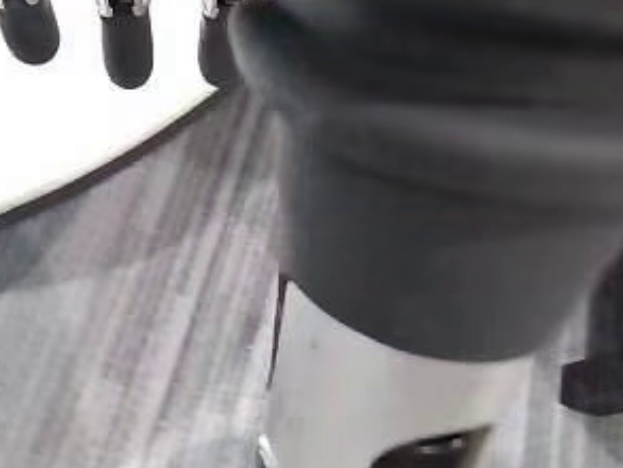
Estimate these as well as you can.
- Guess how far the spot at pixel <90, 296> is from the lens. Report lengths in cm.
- 62.0 cm
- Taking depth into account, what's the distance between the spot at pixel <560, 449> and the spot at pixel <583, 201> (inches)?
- 27.0 in
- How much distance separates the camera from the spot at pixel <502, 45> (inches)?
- 2.3 in
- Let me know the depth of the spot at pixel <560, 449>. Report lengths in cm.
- 68.2 cm
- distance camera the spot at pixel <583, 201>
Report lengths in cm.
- 6.6 cm
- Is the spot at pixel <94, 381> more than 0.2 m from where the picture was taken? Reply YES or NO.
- YES
